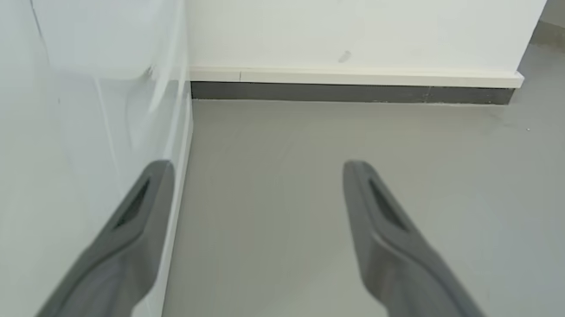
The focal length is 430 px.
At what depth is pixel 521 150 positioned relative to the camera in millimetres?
857

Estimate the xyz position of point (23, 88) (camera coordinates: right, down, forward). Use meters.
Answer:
(-0.129, -0.035, 0.203)

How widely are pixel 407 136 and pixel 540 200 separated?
0.251m

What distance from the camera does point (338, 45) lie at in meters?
0.875

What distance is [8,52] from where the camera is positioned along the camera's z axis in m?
0.190

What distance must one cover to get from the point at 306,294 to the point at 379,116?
0.467 meters

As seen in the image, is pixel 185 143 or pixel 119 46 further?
pixel 185 143

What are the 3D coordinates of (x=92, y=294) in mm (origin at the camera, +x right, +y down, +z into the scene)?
(-33, 23, 72)

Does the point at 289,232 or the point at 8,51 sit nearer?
the point at 8,51

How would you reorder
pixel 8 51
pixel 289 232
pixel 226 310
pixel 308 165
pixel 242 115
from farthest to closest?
pixel 242 115
pixel 308 165
pixel 289 232
pixel 226 310
pixel 8 51

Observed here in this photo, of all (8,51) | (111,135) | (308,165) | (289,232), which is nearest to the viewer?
(8,51)

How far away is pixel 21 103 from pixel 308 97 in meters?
0.771

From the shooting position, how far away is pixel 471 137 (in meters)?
0.879

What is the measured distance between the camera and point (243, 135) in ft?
2.778

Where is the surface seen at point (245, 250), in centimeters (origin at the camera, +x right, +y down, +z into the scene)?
(-5.5, 13.5, 63.0)

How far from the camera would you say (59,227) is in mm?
274

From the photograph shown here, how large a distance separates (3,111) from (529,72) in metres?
1.185

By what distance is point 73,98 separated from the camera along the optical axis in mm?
232

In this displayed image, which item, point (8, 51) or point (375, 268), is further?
point (8, 51)

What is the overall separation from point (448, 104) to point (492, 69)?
4.43 inches

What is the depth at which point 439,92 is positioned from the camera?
95.8 cm

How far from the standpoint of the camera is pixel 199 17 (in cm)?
82.7

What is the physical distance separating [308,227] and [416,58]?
459 millimetres
